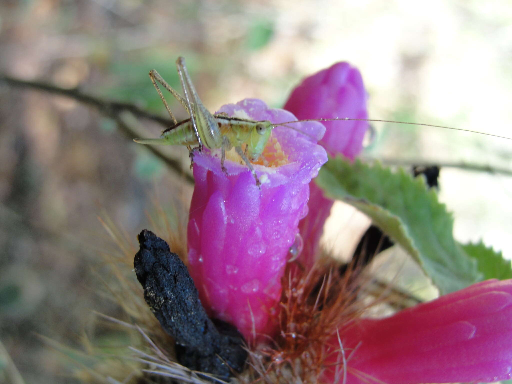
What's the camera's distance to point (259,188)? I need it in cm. around 4.9 cm
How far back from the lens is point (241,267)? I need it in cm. around 5.4 cm
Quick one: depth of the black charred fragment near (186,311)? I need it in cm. around 5.1 cm
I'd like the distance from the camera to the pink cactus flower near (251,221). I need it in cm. around 5.0 cm
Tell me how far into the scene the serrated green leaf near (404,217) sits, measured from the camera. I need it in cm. around 6.6 cm
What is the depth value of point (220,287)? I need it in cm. around 5.6 cm
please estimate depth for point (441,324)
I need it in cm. around 5.2 cm
